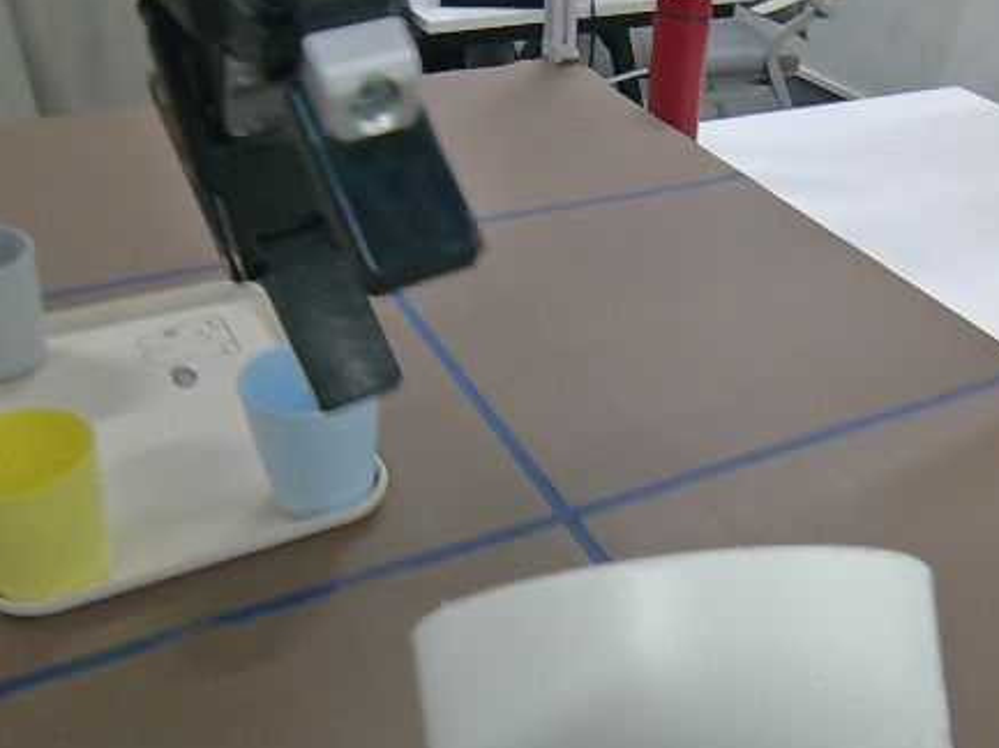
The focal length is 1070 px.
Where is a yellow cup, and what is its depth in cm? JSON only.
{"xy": [12, 479], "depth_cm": 55.3}
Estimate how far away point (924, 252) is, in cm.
118.5
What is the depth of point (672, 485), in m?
0.668
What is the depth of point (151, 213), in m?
0.932
